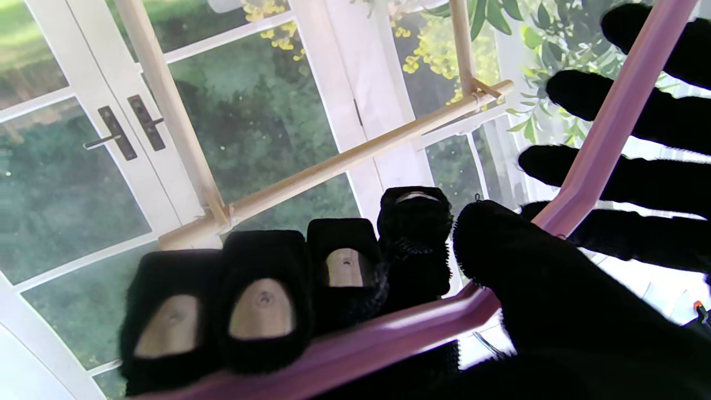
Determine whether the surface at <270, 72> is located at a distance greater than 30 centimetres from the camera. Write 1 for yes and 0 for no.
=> 1
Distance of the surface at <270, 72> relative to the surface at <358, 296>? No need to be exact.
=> 43 centimetres
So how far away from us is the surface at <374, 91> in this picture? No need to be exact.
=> 47 centimetres
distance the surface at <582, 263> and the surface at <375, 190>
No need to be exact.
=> 45 centimetres
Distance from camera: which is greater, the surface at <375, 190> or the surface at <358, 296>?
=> The surface at <375, 190>
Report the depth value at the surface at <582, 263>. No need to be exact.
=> 6 centimetres
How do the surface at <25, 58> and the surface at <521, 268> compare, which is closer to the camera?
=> The surface at <521, 268>
